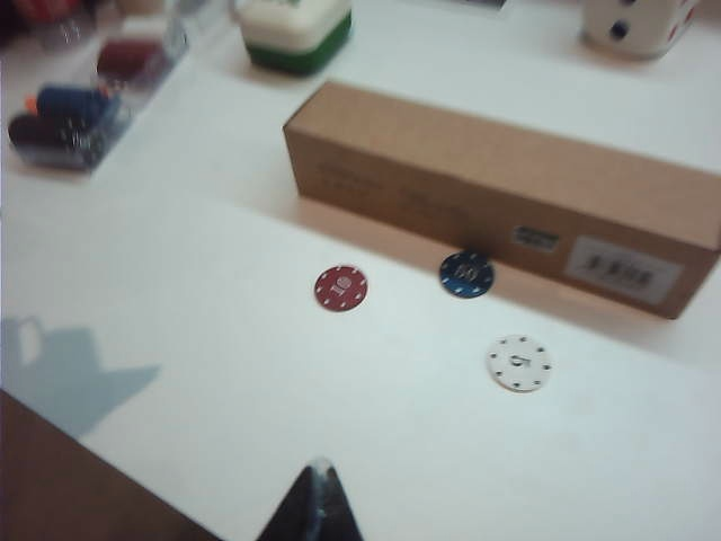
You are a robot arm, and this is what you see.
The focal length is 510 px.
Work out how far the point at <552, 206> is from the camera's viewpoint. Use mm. The camera is 310 millimeters from the point at <552, 206>.
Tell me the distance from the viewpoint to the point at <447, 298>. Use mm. 355 millimeters from the camera.
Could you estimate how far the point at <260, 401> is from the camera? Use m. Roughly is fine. Depth: 0.32 meters.
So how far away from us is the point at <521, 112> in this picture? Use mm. Roughly 461 millimeters from the viewpoint.
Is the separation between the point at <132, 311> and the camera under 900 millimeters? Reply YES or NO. YES
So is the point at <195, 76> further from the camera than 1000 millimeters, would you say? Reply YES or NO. NO
